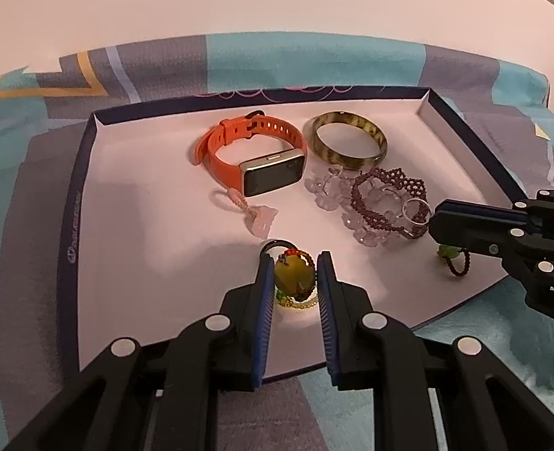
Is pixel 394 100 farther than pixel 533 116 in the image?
No

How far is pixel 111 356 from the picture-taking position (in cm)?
6.8

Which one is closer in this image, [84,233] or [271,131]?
[84,233]

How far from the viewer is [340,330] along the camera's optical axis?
0.082m

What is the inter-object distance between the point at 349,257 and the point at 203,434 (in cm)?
14.1

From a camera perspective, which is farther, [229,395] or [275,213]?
[275,213]

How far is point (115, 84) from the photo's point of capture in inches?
9.40

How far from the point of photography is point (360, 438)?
4.75 inches

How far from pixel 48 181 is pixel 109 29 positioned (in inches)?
5.80

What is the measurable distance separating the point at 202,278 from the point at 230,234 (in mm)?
31

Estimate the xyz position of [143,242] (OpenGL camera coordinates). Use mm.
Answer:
(-76, -11, -167)

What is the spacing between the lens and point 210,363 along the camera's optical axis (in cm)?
7.1

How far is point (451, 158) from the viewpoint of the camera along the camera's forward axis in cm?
24.2

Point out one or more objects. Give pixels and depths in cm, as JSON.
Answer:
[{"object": "yellow-green bead charm", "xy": [293, 274], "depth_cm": 12.4}]

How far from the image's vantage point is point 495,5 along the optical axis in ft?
0.879

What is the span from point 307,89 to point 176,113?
103 millimetres

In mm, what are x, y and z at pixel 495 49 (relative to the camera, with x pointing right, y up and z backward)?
(334, 257, -331)

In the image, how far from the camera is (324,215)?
0.630 ft
